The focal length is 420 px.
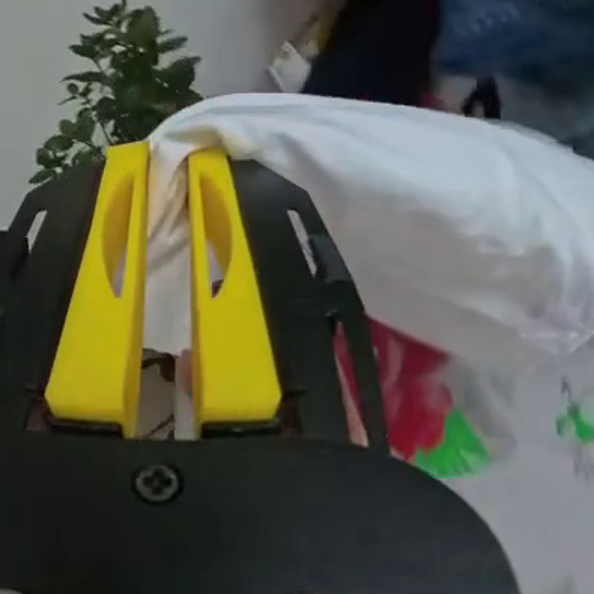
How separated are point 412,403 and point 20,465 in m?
0.498

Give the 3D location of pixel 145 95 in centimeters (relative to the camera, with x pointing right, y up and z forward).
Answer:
(-25.8, 35.3, 65.7)

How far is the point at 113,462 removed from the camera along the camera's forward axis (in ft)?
0.173

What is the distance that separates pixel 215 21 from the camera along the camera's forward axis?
109.8 cm

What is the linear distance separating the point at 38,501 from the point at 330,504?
0.123 ft

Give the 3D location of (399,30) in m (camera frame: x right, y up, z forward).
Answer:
(0.238, 0.489, 0.740)

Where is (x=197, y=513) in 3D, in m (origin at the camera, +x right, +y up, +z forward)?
(-0.010, -0.028, 0.053)

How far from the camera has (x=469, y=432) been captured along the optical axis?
0.440 m

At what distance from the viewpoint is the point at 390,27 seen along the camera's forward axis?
0.756 m

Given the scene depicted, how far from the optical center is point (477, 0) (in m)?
0.273

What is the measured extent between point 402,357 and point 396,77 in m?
0.505

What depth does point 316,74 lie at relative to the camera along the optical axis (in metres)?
0.936

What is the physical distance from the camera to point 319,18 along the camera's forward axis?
44.54 inches

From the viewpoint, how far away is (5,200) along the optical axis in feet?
4.428

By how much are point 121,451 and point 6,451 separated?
1.6 centimetres

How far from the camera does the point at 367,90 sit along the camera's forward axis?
2.560ft

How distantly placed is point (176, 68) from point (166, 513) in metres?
0.757
